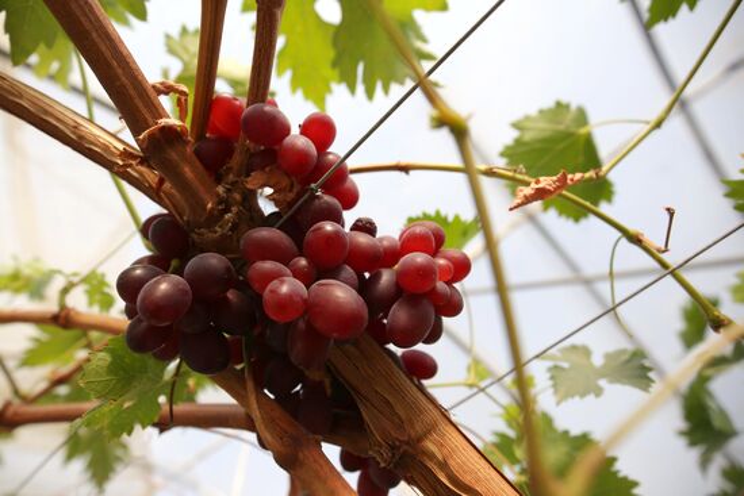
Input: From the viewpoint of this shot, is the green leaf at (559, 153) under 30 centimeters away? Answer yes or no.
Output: no
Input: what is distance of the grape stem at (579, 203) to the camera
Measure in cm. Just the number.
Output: 37
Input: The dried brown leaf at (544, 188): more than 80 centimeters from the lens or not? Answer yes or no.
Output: no
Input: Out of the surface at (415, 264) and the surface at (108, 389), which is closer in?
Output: surface at (415, 264)
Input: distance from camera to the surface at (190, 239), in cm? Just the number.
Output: 33
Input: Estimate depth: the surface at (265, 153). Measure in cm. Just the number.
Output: 33
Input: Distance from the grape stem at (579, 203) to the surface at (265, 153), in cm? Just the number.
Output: 14
